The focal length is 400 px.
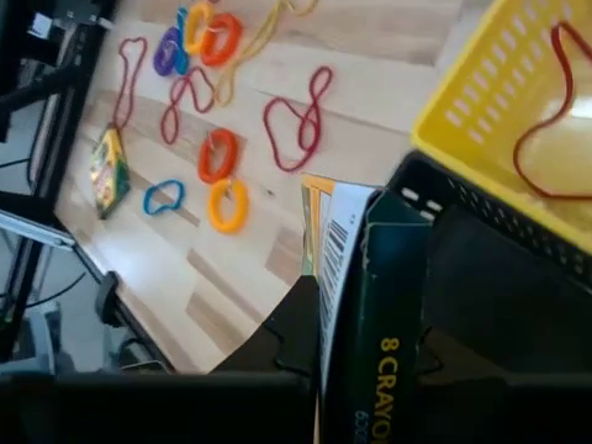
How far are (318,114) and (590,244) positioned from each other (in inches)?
8.23

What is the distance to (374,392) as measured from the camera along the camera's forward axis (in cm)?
5.5

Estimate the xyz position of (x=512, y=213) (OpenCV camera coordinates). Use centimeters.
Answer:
(9.5, -0.4, 17.5)

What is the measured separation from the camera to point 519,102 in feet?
0.696

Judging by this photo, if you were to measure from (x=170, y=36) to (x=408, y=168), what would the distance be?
385mm

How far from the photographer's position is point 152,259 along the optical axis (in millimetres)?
440

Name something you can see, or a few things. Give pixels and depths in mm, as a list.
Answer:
- crayon box (376, 358): 54 mm

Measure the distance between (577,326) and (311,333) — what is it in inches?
6.99

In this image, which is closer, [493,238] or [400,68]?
[493,238]

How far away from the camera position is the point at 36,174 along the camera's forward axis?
26.66 inches

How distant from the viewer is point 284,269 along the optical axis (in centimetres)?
31.3

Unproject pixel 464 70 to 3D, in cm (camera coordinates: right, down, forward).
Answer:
(7.8, -7.0, 18.4)

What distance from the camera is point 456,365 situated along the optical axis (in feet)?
0.196

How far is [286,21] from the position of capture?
34.5cm

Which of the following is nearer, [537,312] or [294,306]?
[294,306]

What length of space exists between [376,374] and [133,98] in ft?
1.777

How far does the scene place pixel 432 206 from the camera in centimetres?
22.6

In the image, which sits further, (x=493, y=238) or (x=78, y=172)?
(x=78, y=172)
